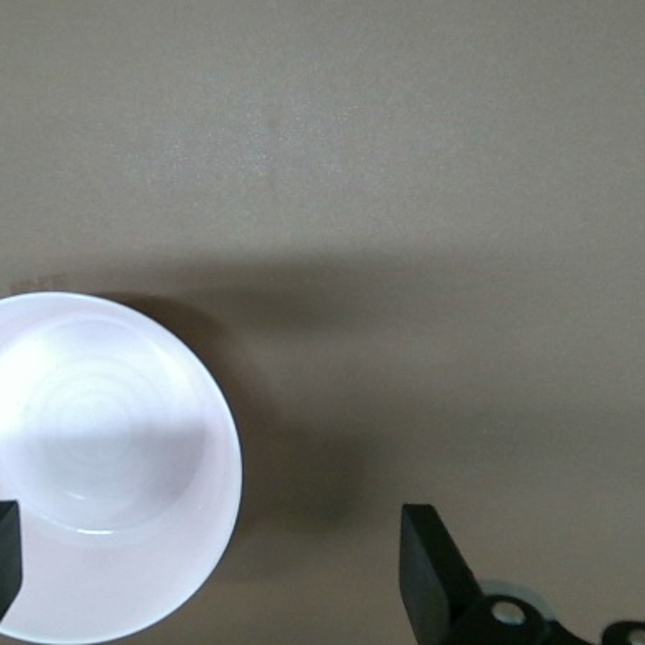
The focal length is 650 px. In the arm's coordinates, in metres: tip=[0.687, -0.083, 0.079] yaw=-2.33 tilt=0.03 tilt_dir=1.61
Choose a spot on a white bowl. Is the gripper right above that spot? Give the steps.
White bowl: pixel (62, 405)
Going straight down, the gripper lands at: (227, 440)
Gap right in the picture ≈ -0.067 m
Gap up in the picture ≈ 0.001 m
Picture right, in the arm's axes = (cos(yaw), sin(yaw)) = (cos(-2.33), sin(-2.33)) = (-0.688, -0.725)
Picture up, in the arm's axes = (-sin(yaw), cos(yaw)) = (0.725, -0.688)
Move = gap right × picture right + gap up × picture up = -0.067 × (-0.688, -0.725) + 0.001 × (0.725, -0.688) = (0.047, 0.048) m
Target = tip + move = (0.687, -0.083) + (0.047, 0.048) = (0.734, -0.035) m
Length of the move = √(0.047² + 0.048²) = 0.067 m
Lined up (within 0.02 m)? 0.067 ≥ 0.02, so no
